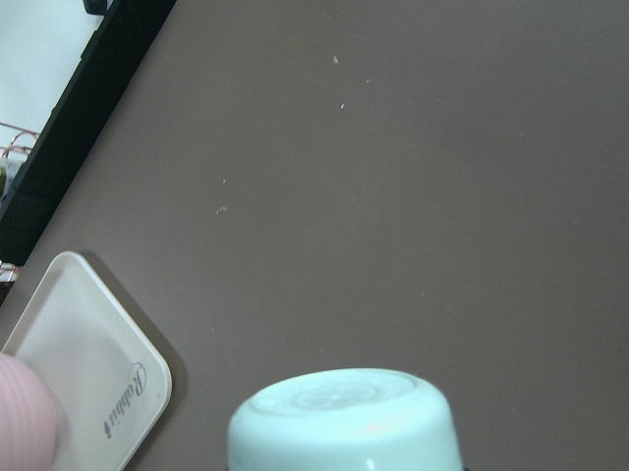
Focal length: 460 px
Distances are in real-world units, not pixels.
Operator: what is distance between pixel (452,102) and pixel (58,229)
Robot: 46.7 cm
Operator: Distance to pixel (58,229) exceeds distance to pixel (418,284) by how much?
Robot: 19.8 cm
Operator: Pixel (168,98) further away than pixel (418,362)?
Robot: yes
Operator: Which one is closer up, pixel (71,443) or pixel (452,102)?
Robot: pixel (452,102)
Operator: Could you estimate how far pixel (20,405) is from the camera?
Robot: 44.1 cm
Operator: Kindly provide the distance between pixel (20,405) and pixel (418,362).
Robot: 38.3 cm
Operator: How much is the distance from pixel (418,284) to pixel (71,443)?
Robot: 43.0 cm
